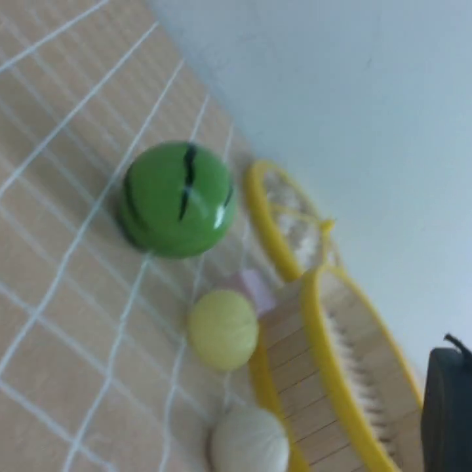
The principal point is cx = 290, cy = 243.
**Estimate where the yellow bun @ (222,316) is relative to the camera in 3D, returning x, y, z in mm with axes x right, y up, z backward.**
-44, -48, -385

